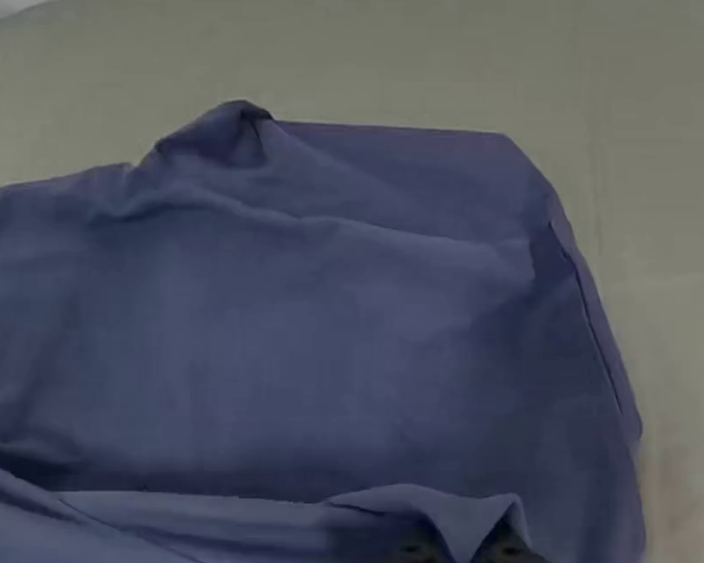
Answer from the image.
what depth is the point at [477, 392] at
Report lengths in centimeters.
16.4 centimeters.

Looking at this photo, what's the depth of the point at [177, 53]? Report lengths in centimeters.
43.0 centimeters.

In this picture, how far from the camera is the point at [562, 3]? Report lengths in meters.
0.392 meters.

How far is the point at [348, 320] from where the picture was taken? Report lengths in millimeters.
187 millimeters.

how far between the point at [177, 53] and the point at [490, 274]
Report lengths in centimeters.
39.6 centimeters.

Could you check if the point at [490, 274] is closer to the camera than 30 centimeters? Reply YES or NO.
YES.

